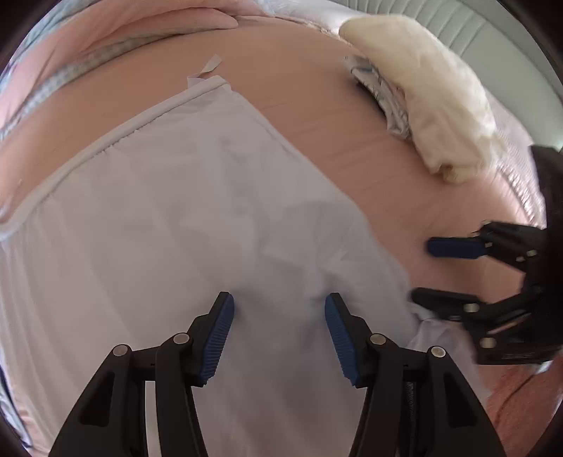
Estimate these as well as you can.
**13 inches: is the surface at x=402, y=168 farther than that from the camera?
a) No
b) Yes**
a

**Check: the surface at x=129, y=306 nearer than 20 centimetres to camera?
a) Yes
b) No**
a

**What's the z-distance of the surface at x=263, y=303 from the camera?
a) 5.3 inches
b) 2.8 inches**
a

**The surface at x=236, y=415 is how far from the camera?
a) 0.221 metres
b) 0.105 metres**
b

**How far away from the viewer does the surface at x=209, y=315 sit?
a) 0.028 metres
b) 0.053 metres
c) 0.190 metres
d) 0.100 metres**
d

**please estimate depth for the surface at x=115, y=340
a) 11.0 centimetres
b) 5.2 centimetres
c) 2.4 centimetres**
a

